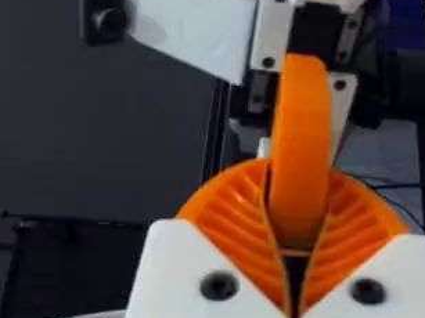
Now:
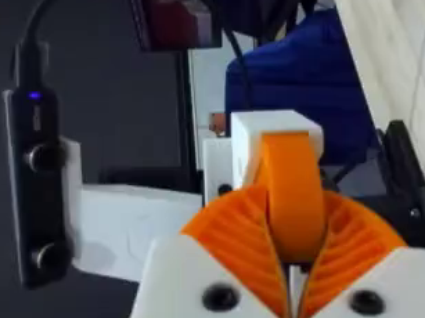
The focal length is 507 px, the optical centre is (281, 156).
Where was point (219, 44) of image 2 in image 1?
out of view
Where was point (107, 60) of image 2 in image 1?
out of view
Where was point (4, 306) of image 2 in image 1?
[25, 183]
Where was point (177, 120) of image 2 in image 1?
hidden
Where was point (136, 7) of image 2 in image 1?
out of view
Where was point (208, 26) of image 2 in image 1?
out of view
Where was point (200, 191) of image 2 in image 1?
out of view
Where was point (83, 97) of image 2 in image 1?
hidden
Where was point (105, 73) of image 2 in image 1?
out of view
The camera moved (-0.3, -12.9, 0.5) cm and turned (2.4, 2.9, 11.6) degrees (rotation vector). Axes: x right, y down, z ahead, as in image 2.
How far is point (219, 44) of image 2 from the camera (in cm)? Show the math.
In image 1: out of view, so can't triangulate
Depth by eye ≈ 203.1 cm
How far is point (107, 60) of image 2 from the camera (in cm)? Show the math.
In image 1: out of view, so can't triangulate
Depth by eye ≈ 198.5 cm
